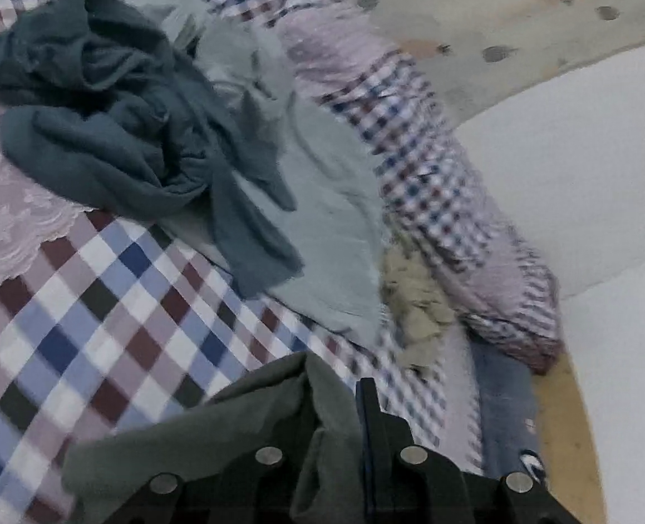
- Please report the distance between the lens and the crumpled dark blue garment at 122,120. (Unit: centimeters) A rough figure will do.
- 22 cm.
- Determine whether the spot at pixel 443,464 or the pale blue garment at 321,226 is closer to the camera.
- The spot at pixel 443,464.
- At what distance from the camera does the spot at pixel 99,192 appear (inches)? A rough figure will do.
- 9 in.
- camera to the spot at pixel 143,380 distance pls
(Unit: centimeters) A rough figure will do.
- 21 cm.
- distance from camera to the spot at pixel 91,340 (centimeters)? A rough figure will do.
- 19 cm.
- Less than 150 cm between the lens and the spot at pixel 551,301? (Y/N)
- Y.
